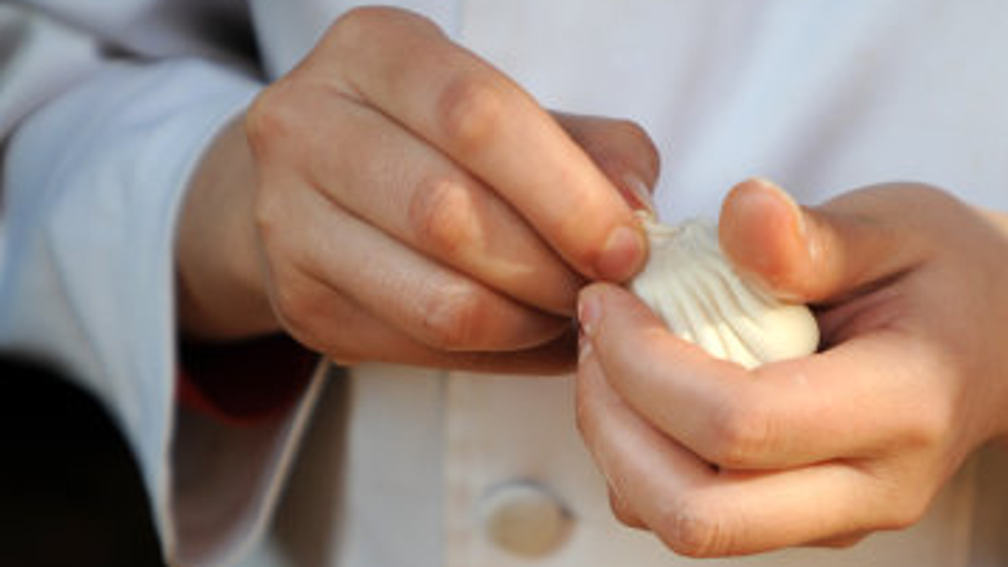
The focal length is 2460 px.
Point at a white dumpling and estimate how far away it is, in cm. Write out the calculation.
Location: (720, 298)
Edges: (650, 251), (812, 352)
Size in the image = sqrt((812 - 650)^2 + (352 - 251)^2) = 191 px
True size ≈ 4.4 cm
Distance from the camera = focal length * true size / size in the image = 2460 * 4.4 / 191 = 56.7 cm
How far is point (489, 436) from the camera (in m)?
0.686
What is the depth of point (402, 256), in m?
0.587
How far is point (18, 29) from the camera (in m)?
0.760
